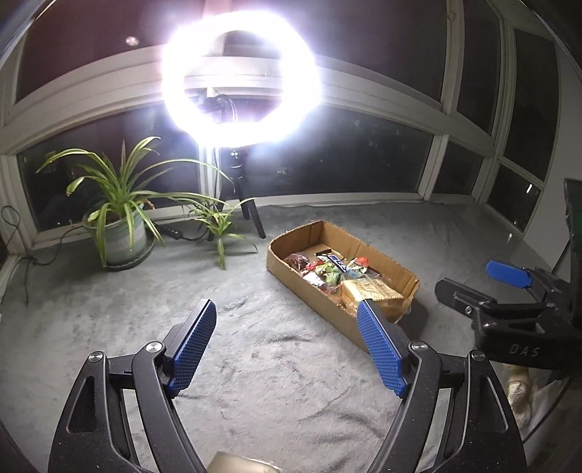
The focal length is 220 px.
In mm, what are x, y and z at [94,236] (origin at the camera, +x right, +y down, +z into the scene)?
(-393, -10, 331)

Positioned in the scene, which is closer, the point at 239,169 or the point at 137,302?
the point at 137,302

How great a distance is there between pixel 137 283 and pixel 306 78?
0.503 metres

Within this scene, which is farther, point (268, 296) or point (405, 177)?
point (405, 177)

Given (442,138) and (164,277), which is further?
(442,138)

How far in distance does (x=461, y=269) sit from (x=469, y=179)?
0.946 meters

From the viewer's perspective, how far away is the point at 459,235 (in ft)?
2.212

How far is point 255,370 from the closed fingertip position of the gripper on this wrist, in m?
0.213

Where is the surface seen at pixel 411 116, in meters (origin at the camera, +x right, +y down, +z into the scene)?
(0.424, -0.426, 0.588)

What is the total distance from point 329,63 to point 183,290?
2.150ft

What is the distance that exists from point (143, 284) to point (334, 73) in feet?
2.168

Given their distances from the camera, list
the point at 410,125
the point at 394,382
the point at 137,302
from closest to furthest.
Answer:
the point at 394,382 → the point at 137,302 → the point at 410,125

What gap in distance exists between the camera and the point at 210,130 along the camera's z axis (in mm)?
351

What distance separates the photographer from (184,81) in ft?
1.155

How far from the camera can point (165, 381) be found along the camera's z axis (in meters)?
0.060

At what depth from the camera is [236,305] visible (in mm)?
365

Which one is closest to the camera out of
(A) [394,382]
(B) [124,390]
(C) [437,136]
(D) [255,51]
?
(A) [394,382]

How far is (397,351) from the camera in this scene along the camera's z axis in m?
0.074

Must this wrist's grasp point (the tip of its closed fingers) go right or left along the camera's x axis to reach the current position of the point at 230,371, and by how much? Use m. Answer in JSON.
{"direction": "left", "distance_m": 0.080}

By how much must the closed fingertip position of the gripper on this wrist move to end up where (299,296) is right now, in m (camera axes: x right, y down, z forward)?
(0.023, 0.063, 0.262)

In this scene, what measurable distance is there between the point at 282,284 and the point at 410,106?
690mm

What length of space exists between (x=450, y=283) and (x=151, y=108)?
626 millimetres

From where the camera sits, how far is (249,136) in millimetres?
383

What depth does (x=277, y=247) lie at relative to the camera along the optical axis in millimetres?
439

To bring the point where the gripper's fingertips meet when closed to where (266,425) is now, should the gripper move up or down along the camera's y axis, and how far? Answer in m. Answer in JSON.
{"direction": "down", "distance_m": 0.198}

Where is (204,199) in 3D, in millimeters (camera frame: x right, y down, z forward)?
(-173, -88, 441)

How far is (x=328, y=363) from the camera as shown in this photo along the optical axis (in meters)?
0.295
